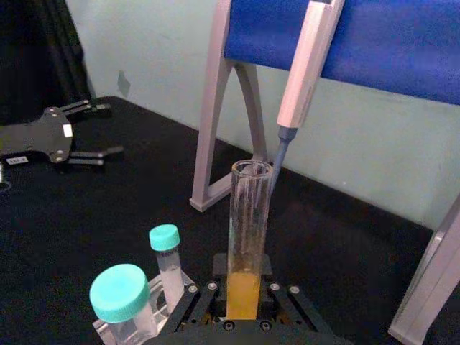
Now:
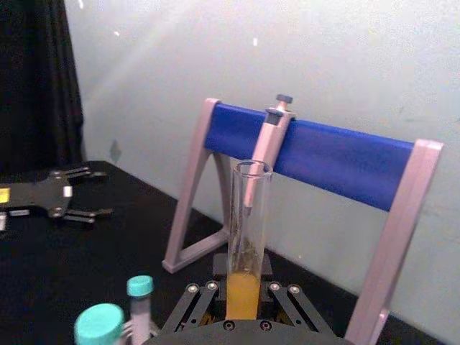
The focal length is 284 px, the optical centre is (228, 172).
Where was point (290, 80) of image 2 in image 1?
out of view
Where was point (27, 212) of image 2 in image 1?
[26, 159]
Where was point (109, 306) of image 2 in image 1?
[129, 267]
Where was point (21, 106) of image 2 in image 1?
[11, 42]
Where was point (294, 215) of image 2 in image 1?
[338, 135]
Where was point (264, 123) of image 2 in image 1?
[310, 4]
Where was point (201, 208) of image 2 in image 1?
[226, 137]
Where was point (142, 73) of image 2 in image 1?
out of view
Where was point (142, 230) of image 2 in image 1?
[163, 167]
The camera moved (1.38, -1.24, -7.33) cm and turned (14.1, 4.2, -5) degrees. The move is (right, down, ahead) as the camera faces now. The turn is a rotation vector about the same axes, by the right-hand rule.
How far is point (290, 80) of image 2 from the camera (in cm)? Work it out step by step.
In image 1: out of view, so can't triangulate
Estimated depth ≈ 43.9 cm
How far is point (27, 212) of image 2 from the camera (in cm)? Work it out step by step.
In image 1: (26, 159)
Lens distortion: small
Corrected for the turn = (26, 159) rotated by (-14.1, -4.2, 5) degrees = (-11, 211)
Parallax in x = -11 - 27 = -38 px
Pixels from centre = -11 - 228 = -239 px
Depth = (focal length × move right - pixels from centre × move ahead) / parallax = (284 × 1.38 - (-239) × (-7.33)) / (-38) = (391.92 - 1751.87) / (-38) = -1359.95 / (-38) = 35.8 cm
